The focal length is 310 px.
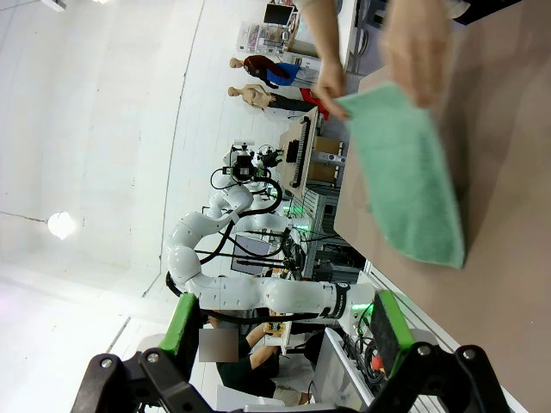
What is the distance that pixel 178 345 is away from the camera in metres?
0.100

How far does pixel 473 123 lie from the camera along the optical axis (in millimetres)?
476

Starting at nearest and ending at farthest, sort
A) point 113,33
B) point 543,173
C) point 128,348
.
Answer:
point 543,173
point 128,348
point 113,33

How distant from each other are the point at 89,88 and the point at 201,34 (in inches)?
87.58

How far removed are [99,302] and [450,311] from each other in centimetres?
493.1

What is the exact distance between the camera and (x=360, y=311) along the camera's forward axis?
991 millimetres

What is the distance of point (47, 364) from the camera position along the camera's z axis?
2644mm

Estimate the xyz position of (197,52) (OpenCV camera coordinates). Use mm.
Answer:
(-1324, -2667, 4642)

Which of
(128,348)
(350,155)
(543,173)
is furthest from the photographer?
(128,348)

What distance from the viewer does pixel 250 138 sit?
5058 mm

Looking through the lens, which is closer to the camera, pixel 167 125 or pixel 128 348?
pixel 128 348

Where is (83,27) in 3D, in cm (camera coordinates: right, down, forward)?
(-359.2, -344.5, 425.8)

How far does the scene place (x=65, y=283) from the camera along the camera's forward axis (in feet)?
14.271

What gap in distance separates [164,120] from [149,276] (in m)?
2.795

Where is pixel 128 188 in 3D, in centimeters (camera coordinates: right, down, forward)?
(-260.2, -40.0, 504.9)

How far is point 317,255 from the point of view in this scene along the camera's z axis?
2.469 m

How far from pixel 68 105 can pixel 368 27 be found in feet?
16.892

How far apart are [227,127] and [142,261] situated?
2878 millimetres

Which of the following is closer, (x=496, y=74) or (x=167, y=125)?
(x=496, y=74)

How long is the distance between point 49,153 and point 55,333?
3.427 m

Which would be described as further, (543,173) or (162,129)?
(162,129)

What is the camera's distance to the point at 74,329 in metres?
3.401

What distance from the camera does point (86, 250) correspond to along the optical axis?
522.7 centimetres
